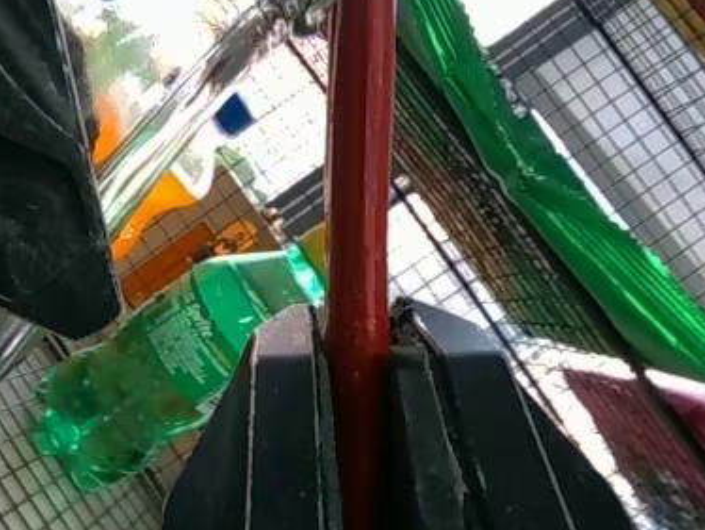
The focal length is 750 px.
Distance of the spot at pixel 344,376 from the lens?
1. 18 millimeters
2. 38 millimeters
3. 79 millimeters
3.
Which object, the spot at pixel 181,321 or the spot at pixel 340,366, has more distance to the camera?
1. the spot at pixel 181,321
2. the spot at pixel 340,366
1.
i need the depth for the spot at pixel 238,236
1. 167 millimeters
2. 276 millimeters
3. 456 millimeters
3.
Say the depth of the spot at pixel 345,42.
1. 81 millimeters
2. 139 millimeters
1.
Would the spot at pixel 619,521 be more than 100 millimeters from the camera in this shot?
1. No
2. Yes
1.
